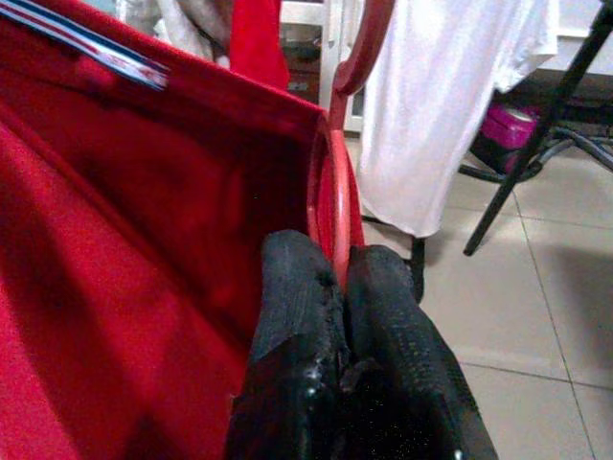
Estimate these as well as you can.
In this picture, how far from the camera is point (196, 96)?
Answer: Approximately 14.1 cm
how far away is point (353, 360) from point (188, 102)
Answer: Approximately 11.6 cm
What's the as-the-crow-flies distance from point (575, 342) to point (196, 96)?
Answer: Approximately 108.7 cm
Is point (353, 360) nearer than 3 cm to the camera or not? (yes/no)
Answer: No
